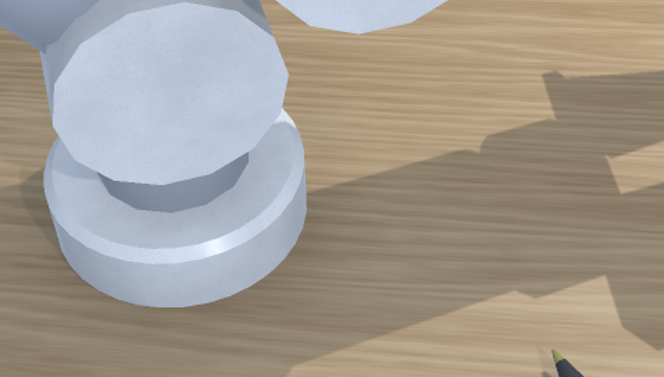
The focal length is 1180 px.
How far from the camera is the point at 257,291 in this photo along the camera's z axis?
0.47 metres

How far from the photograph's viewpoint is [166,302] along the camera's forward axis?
0.46 metres

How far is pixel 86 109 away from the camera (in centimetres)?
38.4

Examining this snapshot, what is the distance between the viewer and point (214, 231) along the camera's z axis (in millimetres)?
443

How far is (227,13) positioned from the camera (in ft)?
1.22

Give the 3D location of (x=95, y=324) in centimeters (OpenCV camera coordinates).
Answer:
(-9.2, 5.3, 45.9)

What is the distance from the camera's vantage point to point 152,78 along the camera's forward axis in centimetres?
38.3

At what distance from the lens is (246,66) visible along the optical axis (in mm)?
390

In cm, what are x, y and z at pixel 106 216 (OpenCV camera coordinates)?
(-8.7, 1.1, 45.0)

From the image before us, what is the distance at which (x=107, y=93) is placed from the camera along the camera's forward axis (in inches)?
15.04

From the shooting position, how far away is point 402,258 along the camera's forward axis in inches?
18.81
